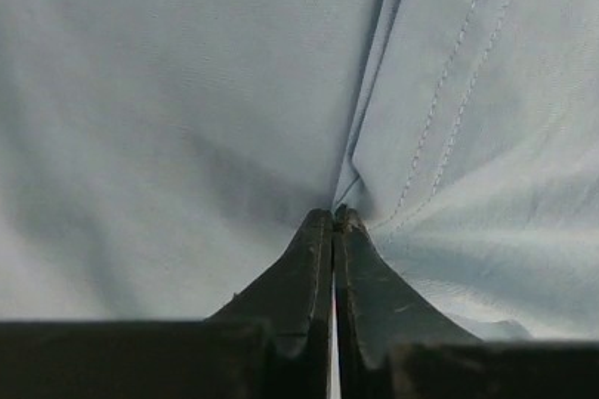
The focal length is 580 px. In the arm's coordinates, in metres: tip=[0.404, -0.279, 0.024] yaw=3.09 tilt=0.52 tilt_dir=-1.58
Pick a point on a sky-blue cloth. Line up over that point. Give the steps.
Sky-blue cloth: pixel (157, 27)
Going straight down, the gripper lands at: (335, 224)
Gap right in the picture ≈ -0.040 m
Gap up in the picture ≈ 0.051 m
Picture right, in the arm's axes = (cos(yaw), sin(yaw)) = (cos(3.09), sin(3.09)) = (-0.999, 0.052)
Picture up, in the arm's axes = (-sin(yaw), cos(yaw)) = (-0.052, -0.999)
Move = gap right * picture right + gap up * picture up = -0.040 * (-0.999, 0.052) + 0.051 * (-0.052, -0.999) = (0.037, -0.053) m
New position = tip + move = (0.404, -0.279) + (0.037, -0.053) = (0.441, -0.332) m
Distance to move = sqrt(0.037^2 + (-0.053)^2) = 0.065 m
Lined up before the move (within 0.02 m)? 0.065 >= 0.02, so no
